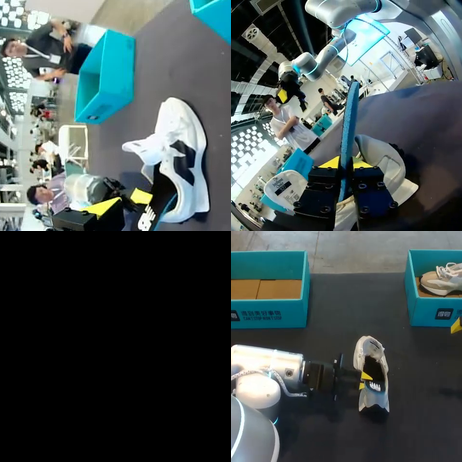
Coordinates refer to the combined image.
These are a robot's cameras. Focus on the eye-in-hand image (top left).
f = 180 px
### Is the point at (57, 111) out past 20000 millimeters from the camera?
No.

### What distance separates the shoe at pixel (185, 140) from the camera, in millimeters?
Roughly 352 millimeters.

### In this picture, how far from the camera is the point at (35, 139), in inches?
Roughly 293.4 inches.

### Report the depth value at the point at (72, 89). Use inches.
Roughly 238.9 inches.

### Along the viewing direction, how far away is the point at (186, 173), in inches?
Roughly 13.0 inches.

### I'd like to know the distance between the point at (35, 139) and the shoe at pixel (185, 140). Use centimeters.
Roughly 811.4 centimeters.

